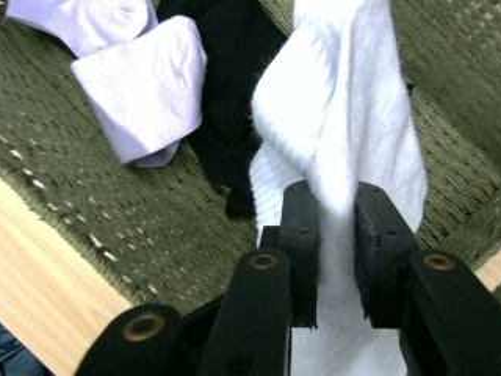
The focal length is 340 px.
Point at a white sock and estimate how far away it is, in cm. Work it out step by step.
Position in the image: (141, 75)
Edges: (99, 122), (203, 75)
Apparent size = sqrt((203 - 99)**2 + (122 - 75)**2) = 114 px
True size ~ 8.2 cm
Depth = focal length * true size / apparent size = 340 * 8.2 / 114 = 24.5 cm
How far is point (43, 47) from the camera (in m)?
0.276
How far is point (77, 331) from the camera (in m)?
0.290
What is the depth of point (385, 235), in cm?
7.4
